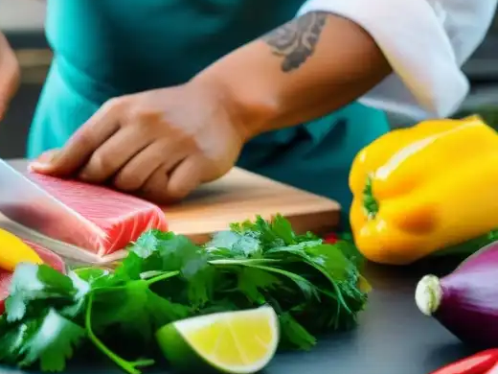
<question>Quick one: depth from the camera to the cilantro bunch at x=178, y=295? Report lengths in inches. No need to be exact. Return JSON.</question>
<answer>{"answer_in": 41}</answer>
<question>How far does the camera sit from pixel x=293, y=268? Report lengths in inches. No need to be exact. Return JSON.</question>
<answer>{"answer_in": 43}</answer>
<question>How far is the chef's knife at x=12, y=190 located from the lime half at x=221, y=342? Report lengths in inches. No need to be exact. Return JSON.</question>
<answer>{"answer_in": 12}</answer>
